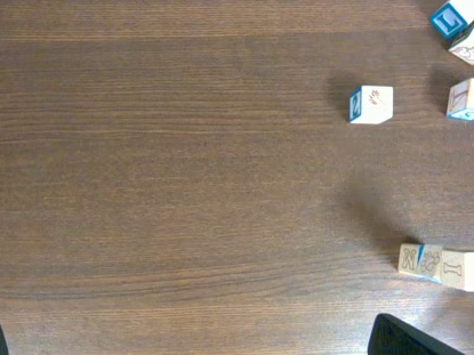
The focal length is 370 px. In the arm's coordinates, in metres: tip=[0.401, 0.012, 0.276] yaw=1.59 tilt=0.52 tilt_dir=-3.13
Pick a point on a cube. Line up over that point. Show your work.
Cube: at (370, 98)
Going straight down, the gripper lands at: (188, 258)
Offset right in the image ≈ 0.176 m
Offset up in the image ≈ 0.158 m
Image right, in the arm's axes = (cos(yaw), sin(yaw)) = (cos(1.59), sin(1.59)) = (-0.019, 1.000)
Image up, in the arm's axes = (-sin(yaw), cos(yaw)) = (-1.000, -0.019)
Move = offset right · image right + offset up · image up = 0.176 · (-0.019, 1.000) + 0.158 · (-1.000, -0.019) = (-0.161, 0.173) m
New position = tip + move = (0.401, 0.012) + (-0.161, 0.173) = (0.240, 0.185) m
Distance to move = √((-0.161)² + 0.173²) = 0.236 m
Lined up already (within 0.02 m)? 0.236 ≥ 0.02, so no
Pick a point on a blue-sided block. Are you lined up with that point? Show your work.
Blue-sided block: at (449, 23)
Going straight down, the gripper lands at: (188, 258)
Offset right in the image ≈ 0.268 m
Offset up in the image ≈ 0.243 m
Image right, in the arm's axes = (cos(yaw), sin(yaw)) = (cos(1.59), sin(1.59)) = (-0.019, 1.000)
Image up, in the arm's axes = (-sin(yaw), cos(yaw)) = (-1.000, -0.019)
Move = offset right · image right + offset up · image up = 0.268 · (-0.019, 1.000) + 0.243 · (-1.000, -0.019) = (-0.248, 0.263) m
New position = tip + move = (0.401, 0.012) + (-0.248, 0.263) = (0.153, 0.275) m
Distance to move = √((-0.248)² + 0.263²) = 0.361 m
Lined up (within 0.02 m)? 0.361 ≥ 0.02, so no
